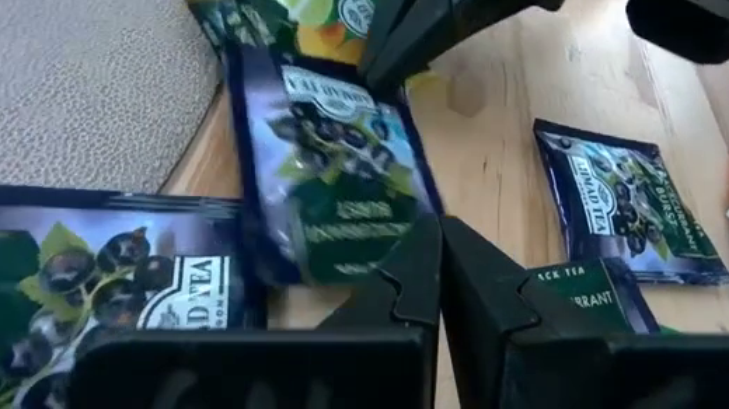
Query: How far do I shift left or right to line up with the dark blue blackcurrant tea sachet near [84, 264]?
Result: Left: 7.8 centimeters.
